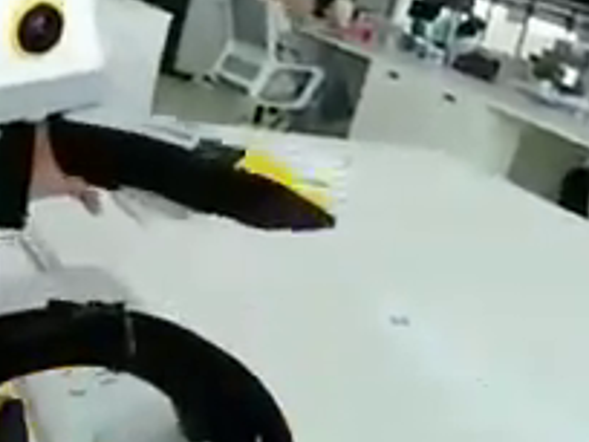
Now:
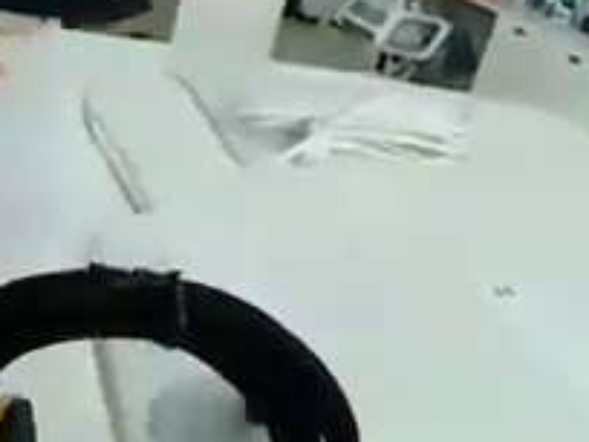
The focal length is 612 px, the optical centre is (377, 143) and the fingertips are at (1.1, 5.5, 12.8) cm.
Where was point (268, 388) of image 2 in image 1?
[212, 405]
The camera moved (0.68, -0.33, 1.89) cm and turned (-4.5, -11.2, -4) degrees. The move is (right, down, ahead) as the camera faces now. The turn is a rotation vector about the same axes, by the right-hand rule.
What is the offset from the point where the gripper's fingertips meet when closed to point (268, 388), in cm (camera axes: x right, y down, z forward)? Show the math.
Match in image 1: (212, 405)
Lens distortion: too large to triangulate
Depth ≈ 11.2 cm
Right of the camera ≈ -2.1 cm
Down from the camera ≈ 4.8 cm
Offset = (right, down, depth) - fingertips = (-2.1, 4.8, 11.2) - (1.1, 5.5, 12.8) = (-3.2, -0.7, -1.6) cm
Would closing now pinch that exact spot? maybe
